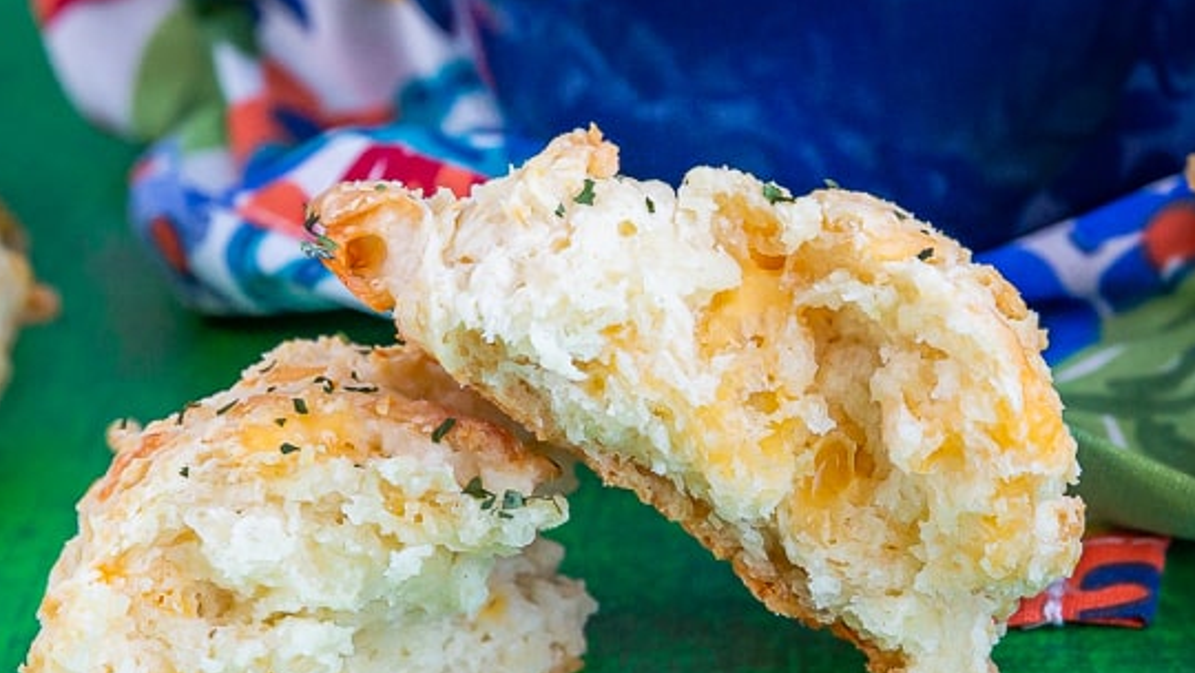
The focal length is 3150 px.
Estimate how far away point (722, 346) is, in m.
0.252
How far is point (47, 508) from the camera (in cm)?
32.0
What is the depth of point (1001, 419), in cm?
24.5
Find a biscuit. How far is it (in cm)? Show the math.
Pixel: (755, 388)
Opposite edges: (350, 182), (1074, 561)
Apparent size = sqrt((1074 - 350)^2 + (561 - 182)^2) = 817 px
Physical size ≈ 6.5 cm
Distance from the camera = focal length * physical size / apparent size = 3150 * 6.5 / 817 = 25.1 cm
